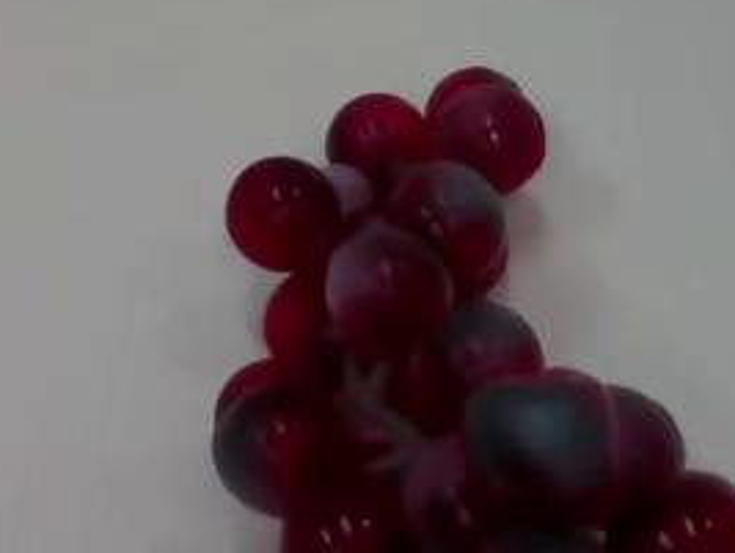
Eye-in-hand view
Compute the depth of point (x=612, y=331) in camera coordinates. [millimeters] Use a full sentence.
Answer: The depth at point (x=612, y=331) is 277 mm.
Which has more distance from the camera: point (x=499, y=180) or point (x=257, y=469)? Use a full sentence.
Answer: Of point (x=257, y=469) and point (x=499, y=180), the more remote from the camera is point (x=499, y=180).
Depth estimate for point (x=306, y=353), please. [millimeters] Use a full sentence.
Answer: The distance between the lens and point (x=306, y=353) is 256 mm.
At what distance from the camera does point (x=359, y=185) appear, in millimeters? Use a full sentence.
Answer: Judging by eye, point (x=359, y=185) is 273 mm from the camera.
